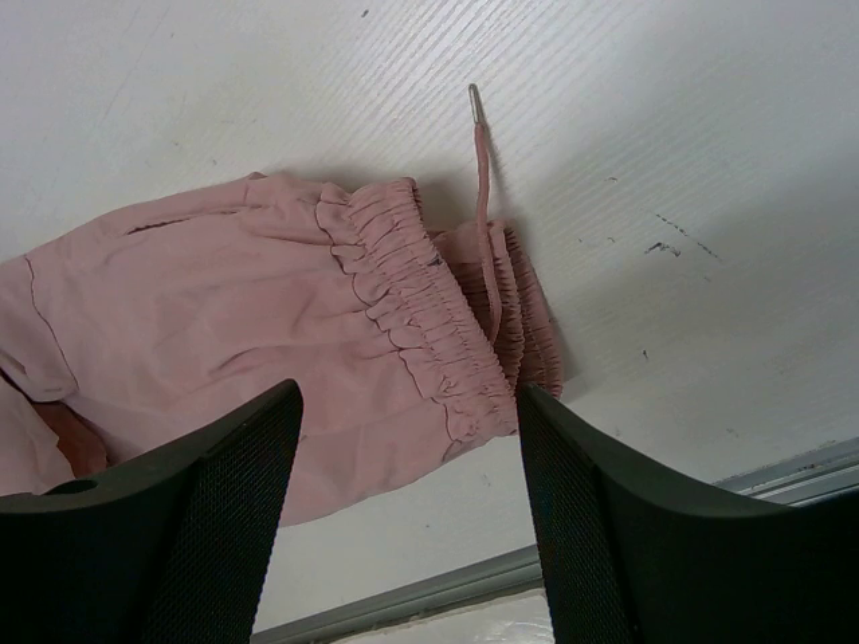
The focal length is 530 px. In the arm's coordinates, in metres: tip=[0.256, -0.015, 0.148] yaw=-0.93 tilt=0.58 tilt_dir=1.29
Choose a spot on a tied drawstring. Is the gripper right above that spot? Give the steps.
Tied drawstring: at (485, 244)
Spot straight below the gripper: (511, 266)
Offset right in the image ≈ -0.012 m
Offset up in the image ≈ 0.010 m
Image right, in the arm's axes = (cos(yaw), sin(yaw)) = (cos(-0.93), sin(-0.93)) = (0.598, -0.802)
Image up, in the arm's axes = (-sin(yaw), cos(yaw)) = (0.802, 0.598)
Move = offset right × image right + offset up × image up = -0.012 × (0.598, -0.802) + 0.010 × (0.802, 0.598) = (0.001, 0.016) m
Goal = tip + move = (0.256, -0.015) + (0.001, 0.016) = (0.257, 0.001) m
Distance to move = √(0.001² + 0.016²) = 0.016 m
Lined up (within 0.02 m)? 0.016 < 0.02, so yes
